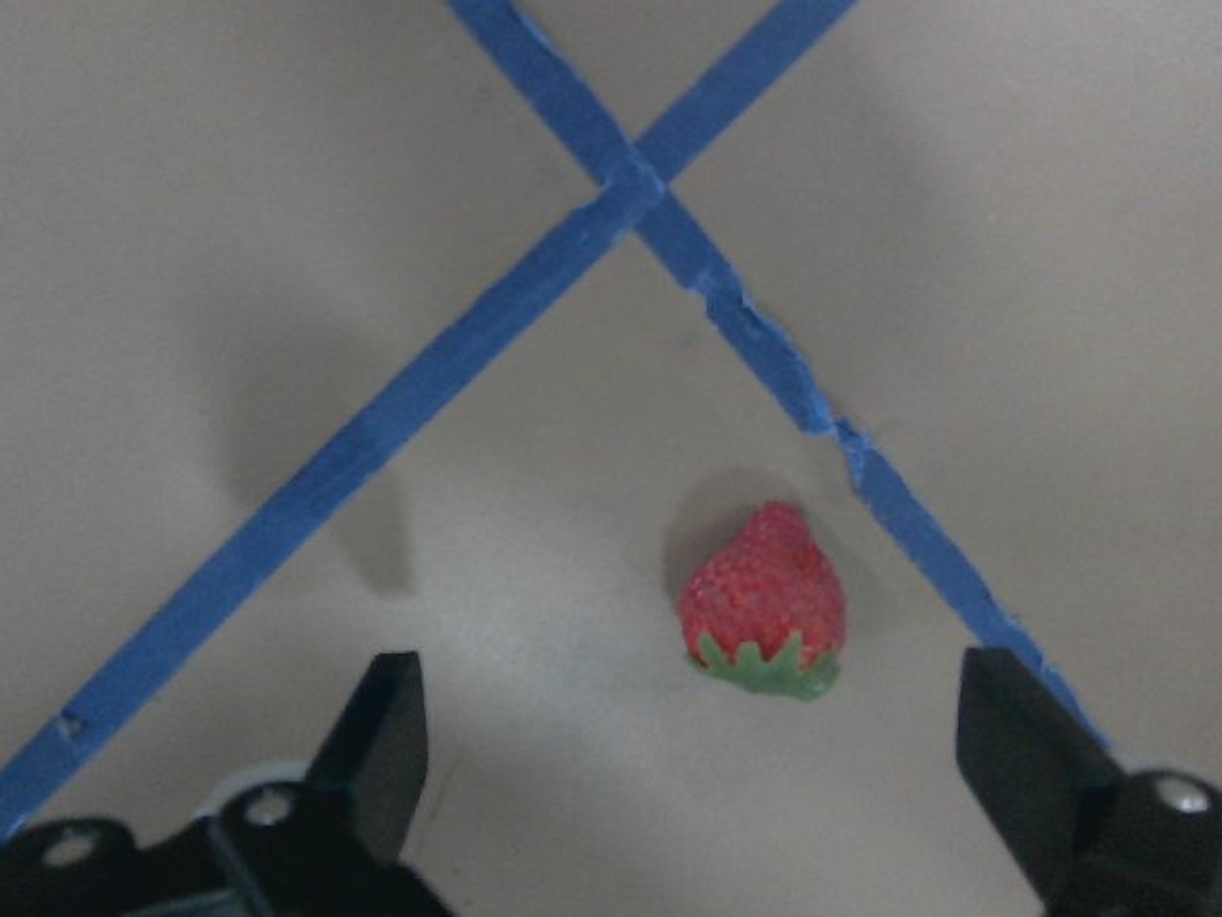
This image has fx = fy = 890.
If I'm looking through this camera, how far away is the strawberry? Answer in a sentence.
The strawberry is at a depth of 16.1 cm.
The strawberry: how wide? Answer in a sentence.
The estimated width of the strawberry is 3.1 cm.
